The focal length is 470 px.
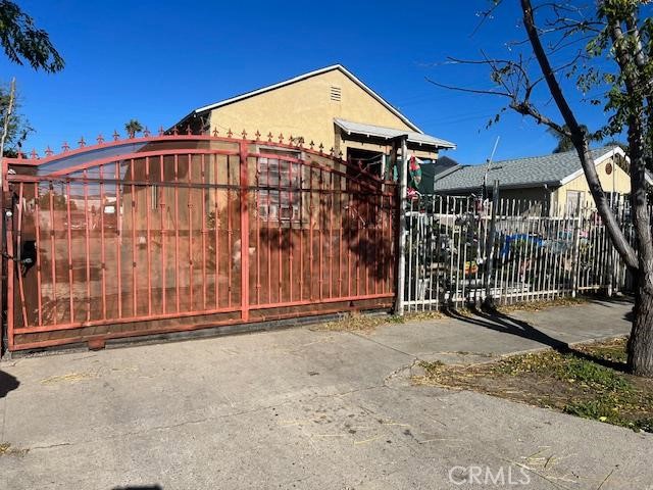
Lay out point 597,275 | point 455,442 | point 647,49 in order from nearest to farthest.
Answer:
point 455,442 → point 647,49 → point 597,275

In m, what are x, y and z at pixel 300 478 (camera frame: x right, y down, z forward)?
(-0.16, 1.47, 2.96)

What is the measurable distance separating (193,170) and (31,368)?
271 cm

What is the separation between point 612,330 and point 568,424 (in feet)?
13.9

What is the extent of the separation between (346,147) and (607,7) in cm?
855

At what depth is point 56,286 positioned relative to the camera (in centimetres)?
504

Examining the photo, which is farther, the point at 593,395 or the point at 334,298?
the point at 334,298

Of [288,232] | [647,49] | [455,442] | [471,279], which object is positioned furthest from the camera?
[471,279]

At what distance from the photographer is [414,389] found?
454cm

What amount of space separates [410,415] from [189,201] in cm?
353

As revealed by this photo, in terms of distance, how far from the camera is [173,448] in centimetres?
327

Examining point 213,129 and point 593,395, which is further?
point 213,129

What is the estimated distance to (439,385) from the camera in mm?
4648

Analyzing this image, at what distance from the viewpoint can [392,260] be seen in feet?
24.3

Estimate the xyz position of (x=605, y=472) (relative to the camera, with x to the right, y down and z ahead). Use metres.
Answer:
(1.87, 1.52, 3.14)

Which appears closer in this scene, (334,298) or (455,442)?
(455,442)

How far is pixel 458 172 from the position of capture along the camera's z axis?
28297 mm

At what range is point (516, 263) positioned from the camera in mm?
8945

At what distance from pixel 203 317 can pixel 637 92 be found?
5259mm

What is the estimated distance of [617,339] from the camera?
6824mm

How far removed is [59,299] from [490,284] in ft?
22.5

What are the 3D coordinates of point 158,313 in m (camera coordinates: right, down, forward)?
(-2.00, 0.82, 5.58)

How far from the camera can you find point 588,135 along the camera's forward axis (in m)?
5.17
